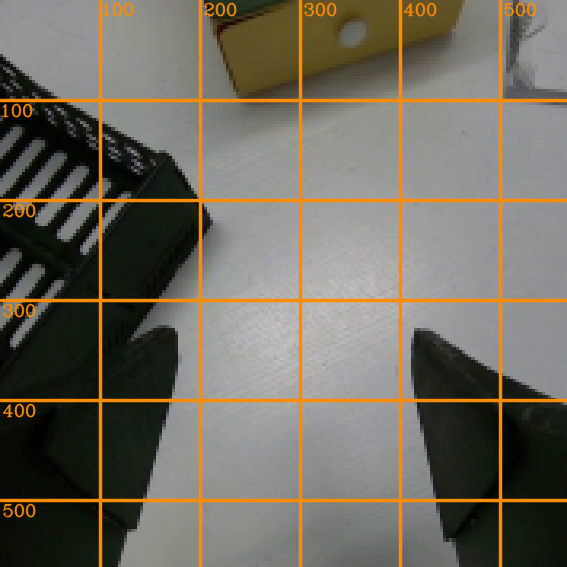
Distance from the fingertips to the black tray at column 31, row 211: 30.6 cm.
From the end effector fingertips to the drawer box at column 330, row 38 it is 27.9 cm.
